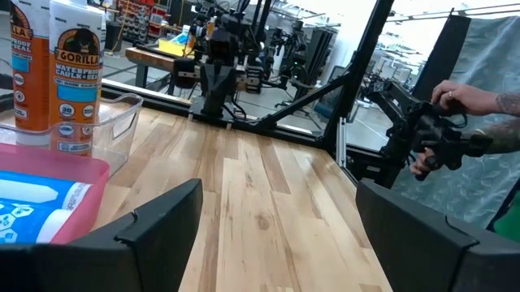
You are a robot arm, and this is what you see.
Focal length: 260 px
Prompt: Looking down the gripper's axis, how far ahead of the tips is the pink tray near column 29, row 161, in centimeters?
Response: Moving straight along its axis, the tool tip reaches the level of the pink tray near column 29, row 161 after 17.9 cm.

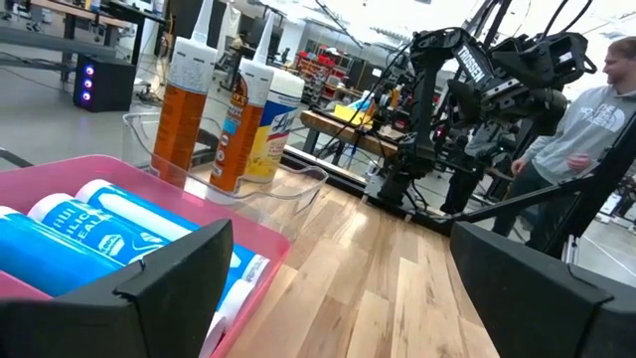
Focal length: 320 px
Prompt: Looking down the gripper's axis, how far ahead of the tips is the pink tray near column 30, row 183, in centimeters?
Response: Moving straight along its axis, the tool tip reaches the level of the pink tray near column 30, row 183 after 18.7 cm.

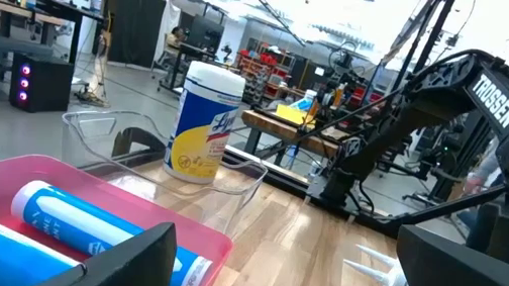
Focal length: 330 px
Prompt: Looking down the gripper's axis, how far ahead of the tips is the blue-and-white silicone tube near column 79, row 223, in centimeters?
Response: Moving straight along its axis, the tool tip reaches the level of the blue-and-white silicone tube near column 79, row 223 after 20.0 cm.

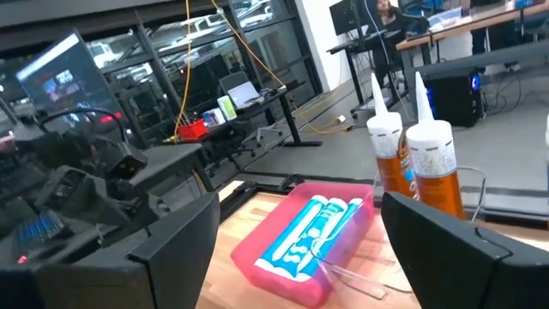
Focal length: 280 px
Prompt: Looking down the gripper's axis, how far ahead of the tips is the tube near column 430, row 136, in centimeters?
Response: Moving straight along its axis, the tool tip reaches the level of the tube near column 430, row 136 after 21.6 cm.

